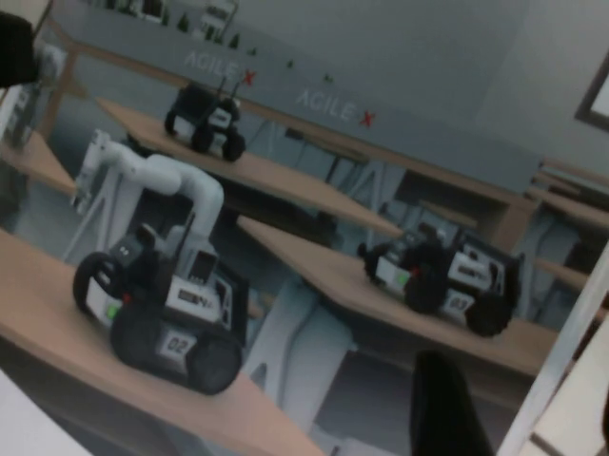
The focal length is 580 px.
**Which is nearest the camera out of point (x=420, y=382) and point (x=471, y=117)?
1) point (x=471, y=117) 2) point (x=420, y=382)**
2)

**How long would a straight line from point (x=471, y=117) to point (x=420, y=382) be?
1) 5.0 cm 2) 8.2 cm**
2)

